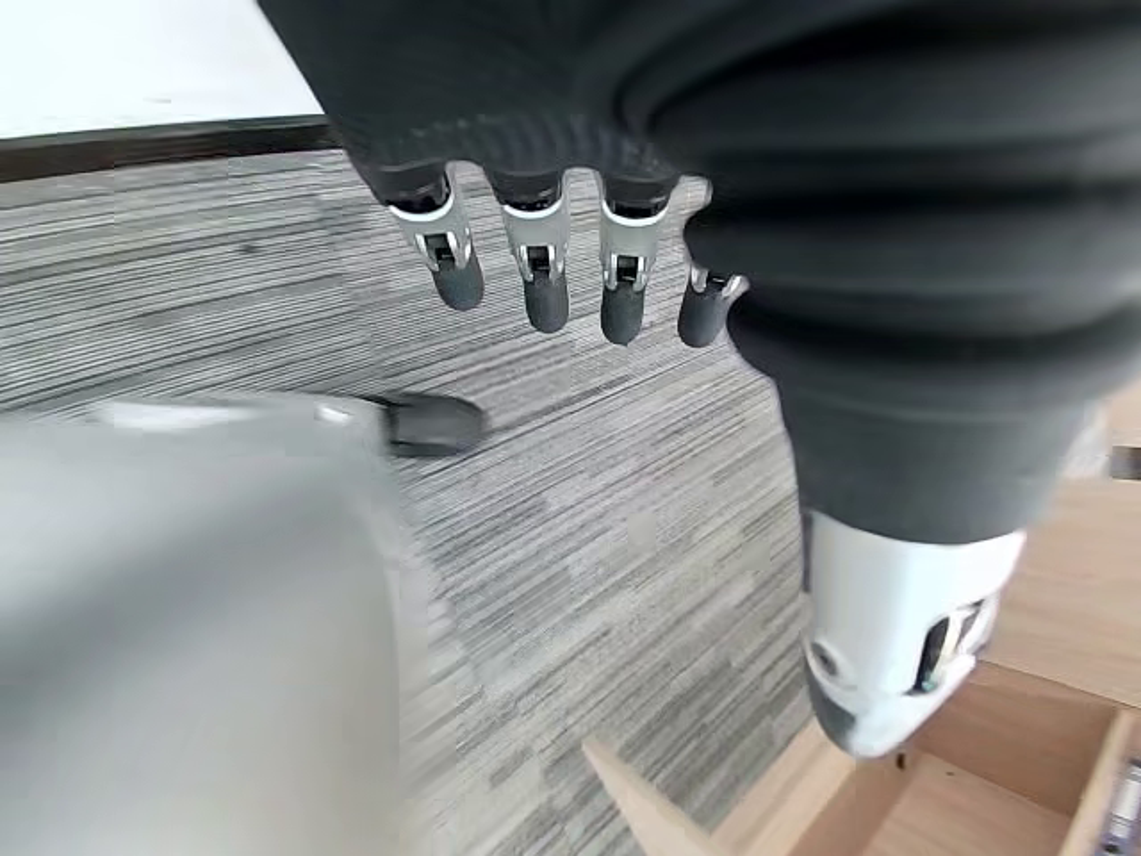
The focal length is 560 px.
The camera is 23.8 inches above the floor.
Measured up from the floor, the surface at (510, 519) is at 0.0 inches.
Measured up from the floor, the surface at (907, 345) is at 22.7 inches.
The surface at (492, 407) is 0.0 inches above the floor.
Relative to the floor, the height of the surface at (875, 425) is 22.6 inches.
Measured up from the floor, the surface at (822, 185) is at 22.5 inches.
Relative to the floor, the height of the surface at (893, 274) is 22.7 inches.
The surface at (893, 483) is 22.6 inches above the floor.
